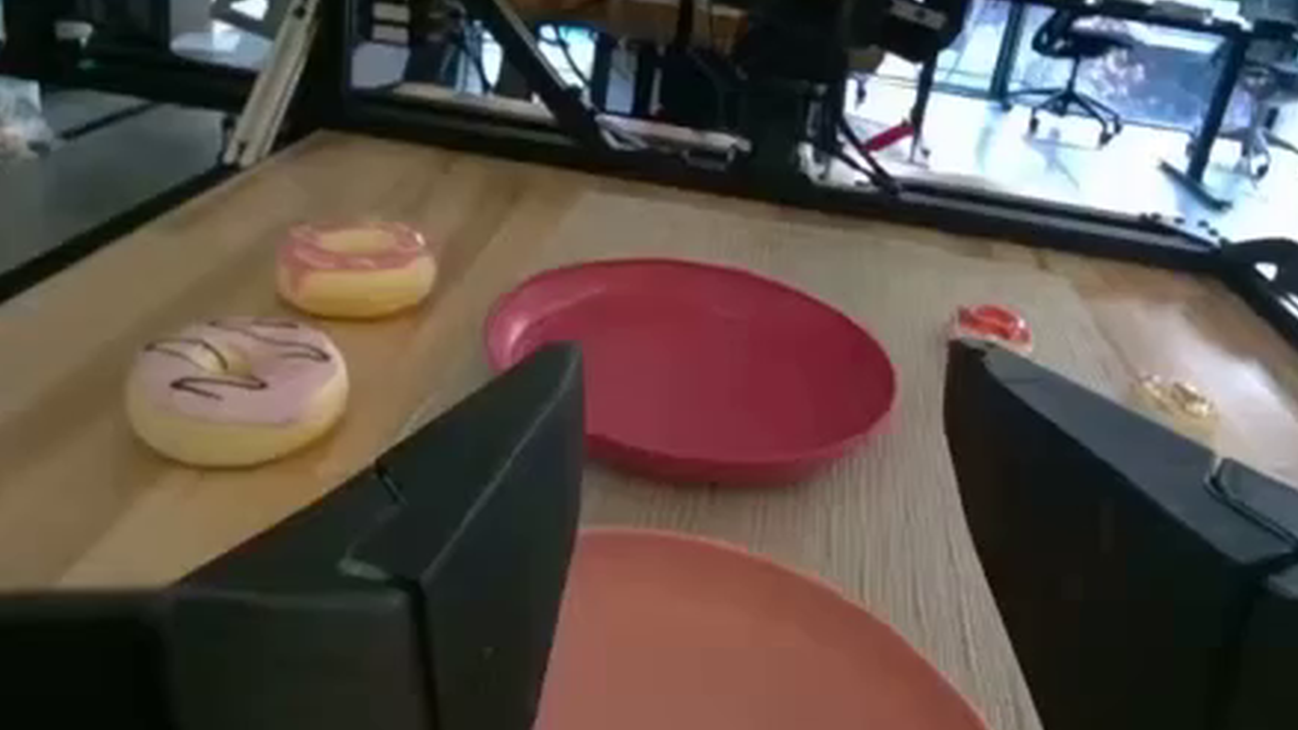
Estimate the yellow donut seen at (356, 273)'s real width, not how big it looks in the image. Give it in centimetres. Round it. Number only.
8
